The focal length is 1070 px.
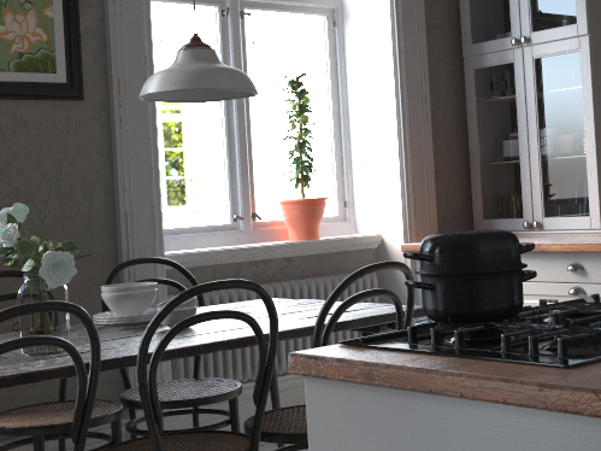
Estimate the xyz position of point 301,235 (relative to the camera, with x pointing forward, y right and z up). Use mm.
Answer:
(5152, 8, -48)

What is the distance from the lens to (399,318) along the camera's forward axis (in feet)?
10.4

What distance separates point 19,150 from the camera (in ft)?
13.3

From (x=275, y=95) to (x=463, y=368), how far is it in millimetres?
8340

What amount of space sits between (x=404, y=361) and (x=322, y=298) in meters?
3.47

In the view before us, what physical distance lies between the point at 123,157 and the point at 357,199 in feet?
5.19

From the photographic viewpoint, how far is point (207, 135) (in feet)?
30.4

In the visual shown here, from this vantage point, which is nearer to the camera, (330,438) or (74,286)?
(330,438)

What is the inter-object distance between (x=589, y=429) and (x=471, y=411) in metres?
0.20

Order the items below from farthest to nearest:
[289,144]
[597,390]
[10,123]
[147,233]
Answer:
[289,144], [147,233], [10,123], [597,390]

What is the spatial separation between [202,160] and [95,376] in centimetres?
672

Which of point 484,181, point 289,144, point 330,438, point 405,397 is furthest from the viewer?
point 289,144

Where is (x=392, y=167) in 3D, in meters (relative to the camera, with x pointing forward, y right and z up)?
(5.29, 0.46, 0.29)

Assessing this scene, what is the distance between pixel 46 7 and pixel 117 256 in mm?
1001

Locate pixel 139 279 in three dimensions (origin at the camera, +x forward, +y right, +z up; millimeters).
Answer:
(4331, -641, -212)

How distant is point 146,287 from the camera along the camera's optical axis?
3.46 m

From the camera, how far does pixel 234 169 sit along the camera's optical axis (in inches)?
202

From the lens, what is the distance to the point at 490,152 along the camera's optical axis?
5.36m

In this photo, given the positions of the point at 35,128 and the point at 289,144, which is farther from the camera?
the point at 289,144

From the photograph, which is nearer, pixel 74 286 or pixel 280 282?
pixel 74 286

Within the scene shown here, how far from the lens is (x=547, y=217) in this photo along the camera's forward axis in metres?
5.10

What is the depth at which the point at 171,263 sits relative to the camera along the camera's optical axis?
4.21 metres

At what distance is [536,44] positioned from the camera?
508 cm
